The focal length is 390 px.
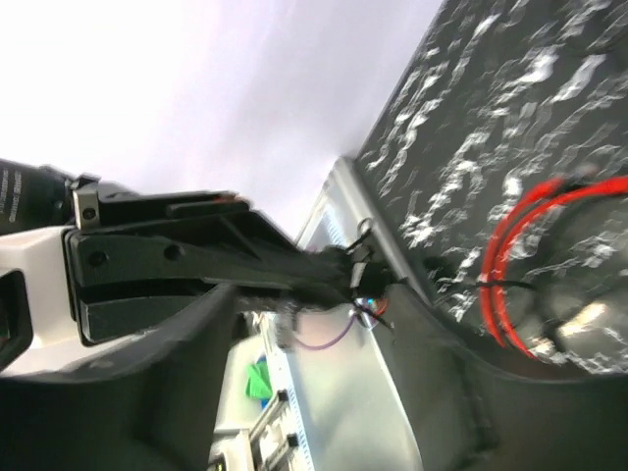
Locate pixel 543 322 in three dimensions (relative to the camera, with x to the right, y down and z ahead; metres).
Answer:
(0.247, 0.091, 0.418)

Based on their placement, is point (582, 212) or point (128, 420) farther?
point (582, 212)

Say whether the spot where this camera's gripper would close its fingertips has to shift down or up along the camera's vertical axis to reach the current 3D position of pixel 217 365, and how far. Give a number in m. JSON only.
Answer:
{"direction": "down", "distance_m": 0.021}

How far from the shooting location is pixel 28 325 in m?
0.18

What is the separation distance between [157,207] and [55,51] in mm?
525

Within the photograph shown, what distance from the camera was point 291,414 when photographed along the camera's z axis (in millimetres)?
909

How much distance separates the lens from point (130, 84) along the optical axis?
618 mm

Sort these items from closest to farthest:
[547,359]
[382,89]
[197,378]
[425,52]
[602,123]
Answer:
[197,378], [602,123], [547,359], [425,52], [382,89]

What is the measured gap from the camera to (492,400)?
0.213 ft

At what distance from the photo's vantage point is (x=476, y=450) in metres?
0.07

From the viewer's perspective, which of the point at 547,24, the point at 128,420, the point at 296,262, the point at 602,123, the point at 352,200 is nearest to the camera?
the point at 128,420

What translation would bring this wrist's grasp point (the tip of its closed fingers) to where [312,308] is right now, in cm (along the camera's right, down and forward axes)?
(-0.1, 1.6, 4.9)

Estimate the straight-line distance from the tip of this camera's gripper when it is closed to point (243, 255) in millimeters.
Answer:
64

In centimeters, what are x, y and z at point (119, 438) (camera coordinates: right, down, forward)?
(-3.3, 3.3, 6.3)

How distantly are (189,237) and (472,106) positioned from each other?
47.2cm

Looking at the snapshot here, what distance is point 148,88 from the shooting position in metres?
0.63

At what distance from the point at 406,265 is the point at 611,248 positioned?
29.1 centimetres

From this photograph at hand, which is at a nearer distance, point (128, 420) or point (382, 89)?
point (128, 420)

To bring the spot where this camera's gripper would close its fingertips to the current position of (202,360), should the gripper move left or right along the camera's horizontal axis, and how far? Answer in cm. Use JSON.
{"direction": "left", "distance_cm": 3.0}

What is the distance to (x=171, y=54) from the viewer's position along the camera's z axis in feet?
1.98

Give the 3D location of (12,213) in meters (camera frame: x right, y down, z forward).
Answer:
(-0.171, -0.015, 0.212)

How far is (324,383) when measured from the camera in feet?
2.65

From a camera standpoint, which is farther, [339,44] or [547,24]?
[339,44]

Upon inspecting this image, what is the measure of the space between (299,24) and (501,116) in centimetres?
35.3

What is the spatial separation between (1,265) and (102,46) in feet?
1.74

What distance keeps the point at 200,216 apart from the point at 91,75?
0.54m

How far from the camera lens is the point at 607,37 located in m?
0.39
